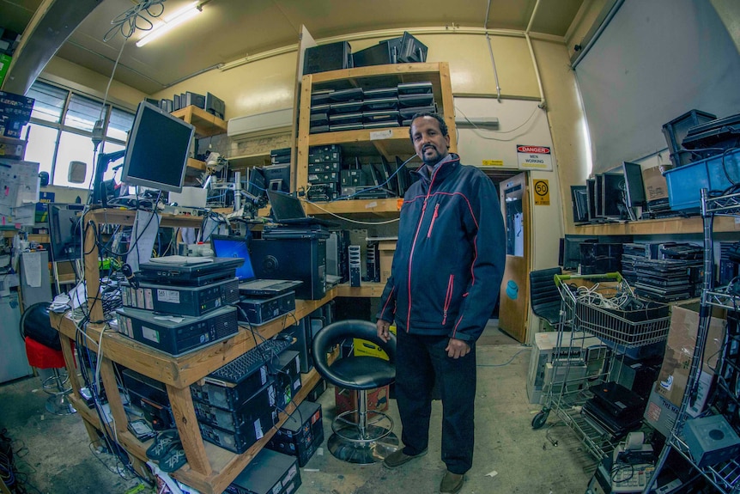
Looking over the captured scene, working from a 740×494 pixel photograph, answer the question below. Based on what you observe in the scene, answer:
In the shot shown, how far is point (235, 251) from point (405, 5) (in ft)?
10.6

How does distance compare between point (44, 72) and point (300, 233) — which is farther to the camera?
point (44, 72)

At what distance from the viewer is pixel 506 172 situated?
3.01 m

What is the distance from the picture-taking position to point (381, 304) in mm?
1376

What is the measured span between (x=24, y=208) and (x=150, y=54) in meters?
2.82

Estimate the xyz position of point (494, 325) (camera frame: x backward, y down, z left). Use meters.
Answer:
(-3.48, 1.03, -1.64)

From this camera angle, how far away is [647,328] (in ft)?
4.11

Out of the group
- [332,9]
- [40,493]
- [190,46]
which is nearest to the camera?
[40,493]

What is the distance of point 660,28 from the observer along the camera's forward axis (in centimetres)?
197

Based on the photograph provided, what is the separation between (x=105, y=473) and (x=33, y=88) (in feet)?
18.0

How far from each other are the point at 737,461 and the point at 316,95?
9.70 ft

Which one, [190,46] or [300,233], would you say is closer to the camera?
[300,233]

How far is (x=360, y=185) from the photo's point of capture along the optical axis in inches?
86.7

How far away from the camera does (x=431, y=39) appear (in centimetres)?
311

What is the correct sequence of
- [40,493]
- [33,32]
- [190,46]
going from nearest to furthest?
[40,493]
[33,32]
[190,46]

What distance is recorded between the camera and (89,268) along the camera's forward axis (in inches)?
43.7

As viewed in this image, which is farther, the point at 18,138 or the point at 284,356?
the point at 18,138

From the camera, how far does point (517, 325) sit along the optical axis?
2.96 m

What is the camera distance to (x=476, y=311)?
1.02m

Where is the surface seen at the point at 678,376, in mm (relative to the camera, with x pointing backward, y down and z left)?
(-1174, 577, -1375)

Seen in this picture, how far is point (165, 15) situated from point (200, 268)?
392 centimetres

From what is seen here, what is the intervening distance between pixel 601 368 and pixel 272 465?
2087 millimetres

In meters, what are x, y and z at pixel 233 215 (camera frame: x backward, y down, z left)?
(-1.66, -0.20, 0.86)
